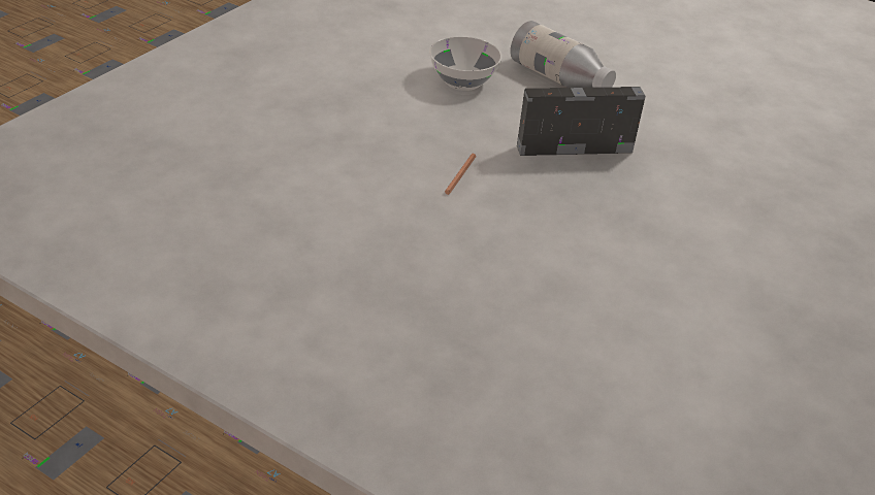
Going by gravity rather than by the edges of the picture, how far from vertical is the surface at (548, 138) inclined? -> Around 0 degrees.
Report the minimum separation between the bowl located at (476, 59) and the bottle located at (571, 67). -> Around 3.1 centimetres.
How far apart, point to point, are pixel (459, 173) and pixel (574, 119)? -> Around 14.3 centimetres.
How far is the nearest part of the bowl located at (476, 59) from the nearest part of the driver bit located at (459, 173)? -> Around 12.7 centimetres.
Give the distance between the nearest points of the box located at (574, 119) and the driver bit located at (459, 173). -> Around 5.1 centimetres.
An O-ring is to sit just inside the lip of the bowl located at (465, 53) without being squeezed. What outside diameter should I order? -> Around 8.6 centimetres.
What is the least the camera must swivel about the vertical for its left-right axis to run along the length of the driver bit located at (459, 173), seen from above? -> Around 68 degrees.
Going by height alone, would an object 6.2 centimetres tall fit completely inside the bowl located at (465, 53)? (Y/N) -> N.
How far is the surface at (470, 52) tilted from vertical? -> Around 29 degrees.
